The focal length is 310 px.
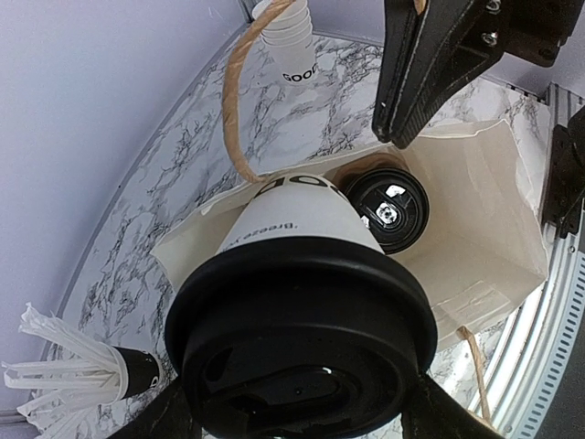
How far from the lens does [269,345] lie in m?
0.069

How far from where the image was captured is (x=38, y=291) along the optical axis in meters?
0.475

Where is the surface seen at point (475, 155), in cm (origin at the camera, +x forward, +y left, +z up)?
(19.4, -12.8, 5.0)

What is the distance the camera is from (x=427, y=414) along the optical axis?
0.074m

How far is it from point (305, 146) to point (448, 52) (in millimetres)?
423

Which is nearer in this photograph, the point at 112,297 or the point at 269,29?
the point at 269,29

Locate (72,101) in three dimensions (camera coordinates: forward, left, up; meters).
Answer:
(0.416, 0.400, 0.219)

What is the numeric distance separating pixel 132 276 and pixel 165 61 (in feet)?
1.454

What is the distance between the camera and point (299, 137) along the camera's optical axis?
50.0 centimetres

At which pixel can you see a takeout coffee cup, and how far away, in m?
(292, 215), 0.100 m

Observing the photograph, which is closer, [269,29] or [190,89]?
[269,29]

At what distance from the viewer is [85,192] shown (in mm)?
516

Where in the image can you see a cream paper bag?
(494, 247)

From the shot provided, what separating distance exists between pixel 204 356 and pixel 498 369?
412 mm

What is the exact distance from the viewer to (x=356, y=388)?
0.077 m

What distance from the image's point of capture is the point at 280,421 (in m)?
0.087

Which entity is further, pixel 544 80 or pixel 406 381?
pixel 544 80

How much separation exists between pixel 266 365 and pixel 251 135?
496mm

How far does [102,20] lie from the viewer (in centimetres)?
38.6
